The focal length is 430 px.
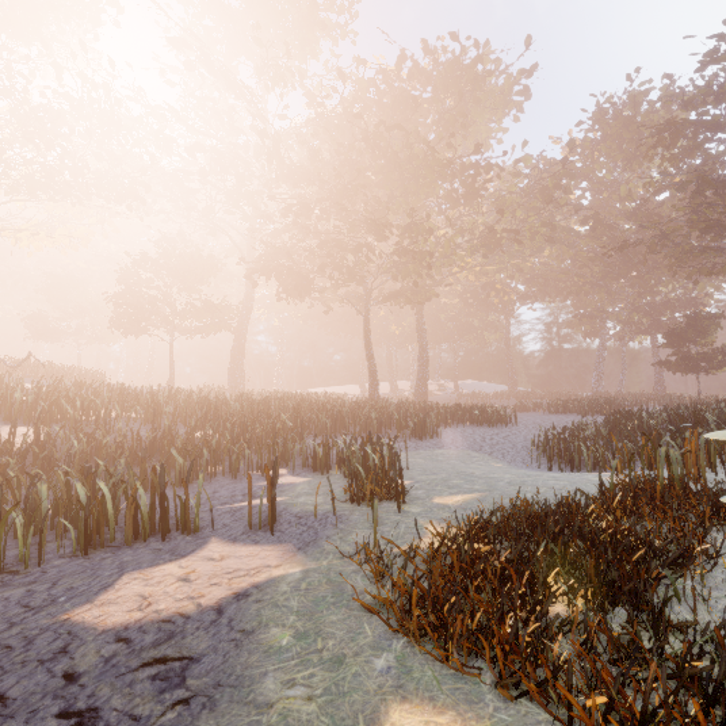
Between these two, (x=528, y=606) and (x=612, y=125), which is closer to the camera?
(x=528, y=606)

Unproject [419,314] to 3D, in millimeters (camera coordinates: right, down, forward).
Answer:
(5912, -4977, 44146)

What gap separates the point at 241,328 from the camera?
135 ft

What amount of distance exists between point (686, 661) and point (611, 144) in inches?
2161

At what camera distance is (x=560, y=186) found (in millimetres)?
37254

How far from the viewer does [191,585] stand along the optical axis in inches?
206

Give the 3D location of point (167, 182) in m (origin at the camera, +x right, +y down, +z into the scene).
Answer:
(-14.62, -13.66, 33.29)

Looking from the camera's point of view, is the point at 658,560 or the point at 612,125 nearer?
the point at 658,560

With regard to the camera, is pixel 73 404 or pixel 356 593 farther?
pixel 73 404

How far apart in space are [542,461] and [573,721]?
1478 centimetres

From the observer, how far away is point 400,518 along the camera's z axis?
7.46 m

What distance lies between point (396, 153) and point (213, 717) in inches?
1267

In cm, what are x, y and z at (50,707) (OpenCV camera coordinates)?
(-222, 246, 324)

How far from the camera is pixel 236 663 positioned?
3601mm

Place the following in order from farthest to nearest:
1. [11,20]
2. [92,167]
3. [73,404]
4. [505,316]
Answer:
[505,316]
[92,167]
[11,20]
[73,404]

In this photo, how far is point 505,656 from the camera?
3.09 m

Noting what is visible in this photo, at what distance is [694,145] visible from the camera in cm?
3040

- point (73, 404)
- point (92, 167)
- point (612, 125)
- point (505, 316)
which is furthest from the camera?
point (505, 316)

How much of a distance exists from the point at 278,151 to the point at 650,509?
30491 millimetres

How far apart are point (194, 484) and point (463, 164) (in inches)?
1267

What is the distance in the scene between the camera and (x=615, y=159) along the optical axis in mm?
46409

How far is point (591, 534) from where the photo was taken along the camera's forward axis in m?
5.47

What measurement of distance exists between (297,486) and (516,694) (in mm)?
8309
